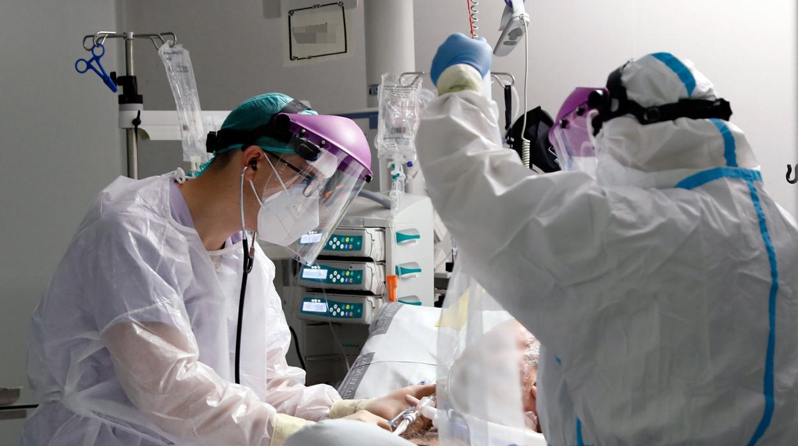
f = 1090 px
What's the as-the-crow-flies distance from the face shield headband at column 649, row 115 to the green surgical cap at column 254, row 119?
about 0.77 meters
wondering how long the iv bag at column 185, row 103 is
about 0.32 meters
